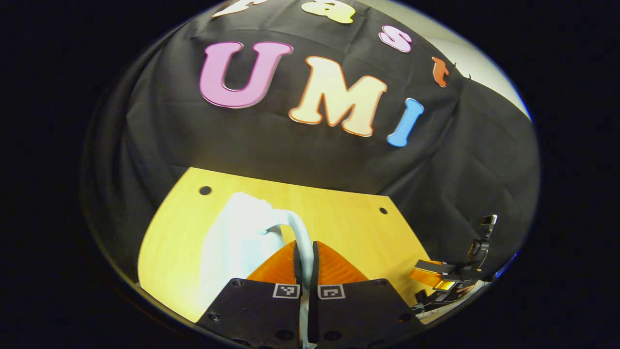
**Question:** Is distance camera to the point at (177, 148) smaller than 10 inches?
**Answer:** no

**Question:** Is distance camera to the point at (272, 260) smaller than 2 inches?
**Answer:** no

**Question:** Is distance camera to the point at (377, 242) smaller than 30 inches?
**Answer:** yes

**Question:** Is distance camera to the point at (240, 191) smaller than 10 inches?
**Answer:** no

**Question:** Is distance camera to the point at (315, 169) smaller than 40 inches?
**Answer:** yes

